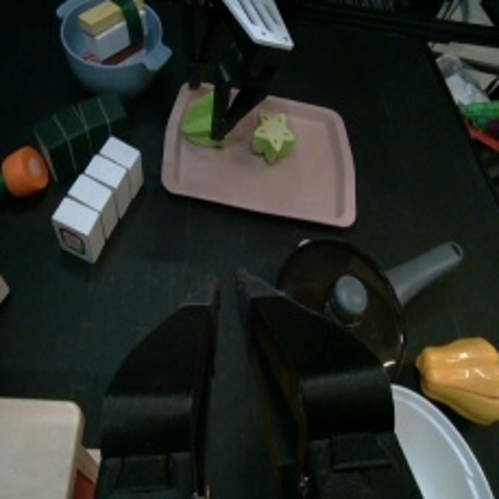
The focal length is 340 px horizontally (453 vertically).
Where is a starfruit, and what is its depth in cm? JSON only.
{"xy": [275, 138], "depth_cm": 36.3}
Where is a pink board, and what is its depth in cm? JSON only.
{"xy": [310, 179], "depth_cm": 38.2}
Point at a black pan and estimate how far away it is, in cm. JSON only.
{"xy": [345, 295], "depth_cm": 25.3}
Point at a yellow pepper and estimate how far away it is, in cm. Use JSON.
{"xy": [467, 369], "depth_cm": 26.0}
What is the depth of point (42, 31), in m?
0.454
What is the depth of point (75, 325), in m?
0.286
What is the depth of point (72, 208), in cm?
29.7
